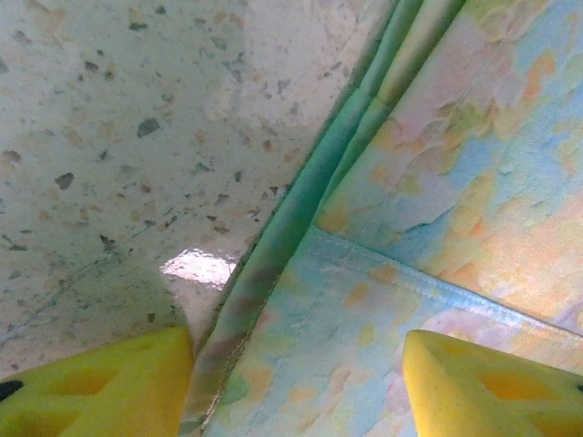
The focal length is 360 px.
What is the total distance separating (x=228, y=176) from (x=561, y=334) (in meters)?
0.147

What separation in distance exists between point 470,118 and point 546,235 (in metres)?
0.056

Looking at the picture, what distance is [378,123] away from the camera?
77mm

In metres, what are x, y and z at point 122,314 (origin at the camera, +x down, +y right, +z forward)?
(0.023, -0.041, 0.085)

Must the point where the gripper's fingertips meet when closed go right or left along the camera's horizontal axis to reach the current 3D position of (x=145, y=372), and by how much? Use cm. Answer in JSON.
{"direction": "left", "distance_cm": 3.0}

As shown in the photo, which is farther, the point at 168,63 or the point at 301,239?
the point at 301,239

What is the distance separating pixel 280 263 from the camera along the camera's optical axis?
0.285 feet

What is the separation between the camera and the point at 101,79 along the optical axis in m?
0.061

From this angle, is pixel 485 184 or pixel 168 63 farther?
pixel 485 184

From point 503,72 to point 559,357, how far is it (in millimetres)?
129

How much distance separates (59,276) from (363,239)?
0.070 metres

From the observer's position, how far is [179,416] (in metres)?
0.086

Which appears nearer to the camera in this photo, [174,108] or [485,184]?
[174,108]

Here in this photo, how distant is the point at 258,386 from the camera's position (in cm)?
10.1

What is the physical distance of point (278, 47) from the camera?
6.8 cm

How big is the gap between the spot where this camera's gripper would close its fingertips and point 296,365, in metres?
0.011

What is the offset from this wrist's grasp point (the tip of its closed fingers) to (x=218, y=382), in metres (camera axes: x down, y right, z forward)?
(0.012, -0.022, 0.006)

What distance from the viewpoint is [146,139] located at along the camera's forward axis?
0.068 m

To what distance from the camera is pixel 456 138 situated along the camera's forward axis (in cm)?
8.4

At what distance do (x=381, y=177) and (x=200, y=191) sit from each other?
4.1 cm

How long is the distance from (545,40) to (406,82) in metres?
0.035

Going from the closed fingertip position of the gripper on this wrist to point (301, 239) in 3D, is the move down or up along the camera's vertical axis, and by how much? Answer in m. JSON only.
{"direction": "up", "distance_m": 0.029}

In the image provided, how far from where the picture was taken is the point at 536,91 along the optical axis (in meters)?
0.085

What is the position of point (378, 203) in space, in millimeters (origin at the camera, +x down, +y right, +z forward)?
(-4, 21, 86)

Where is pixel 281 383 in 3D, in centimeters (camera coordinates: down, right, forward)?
(4.8, -0.3, 10.3)
